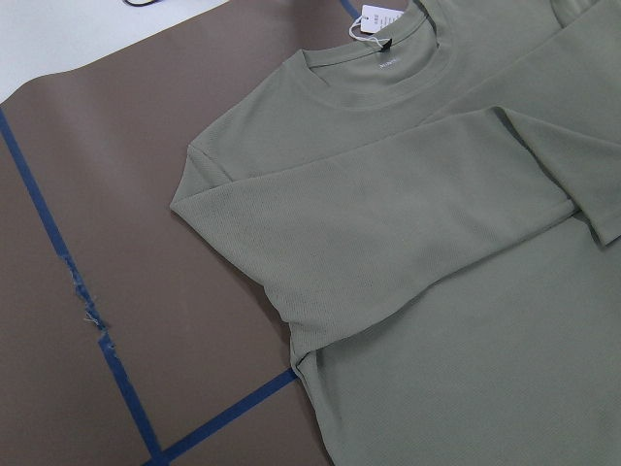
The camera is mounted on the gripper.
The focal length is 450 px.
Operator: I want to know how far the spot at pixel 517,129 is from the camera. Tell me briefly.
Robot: Roughly 46.5 cm from the viewpoint.
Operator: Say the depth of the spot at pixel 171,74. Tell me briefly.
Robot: Around 49.2 cm.
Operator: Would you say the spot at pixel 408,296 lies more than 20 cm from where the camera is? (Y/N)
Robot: Y
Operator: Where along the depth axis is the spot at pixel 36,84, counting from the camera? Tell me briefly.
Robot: 48.4 cm, roughly.
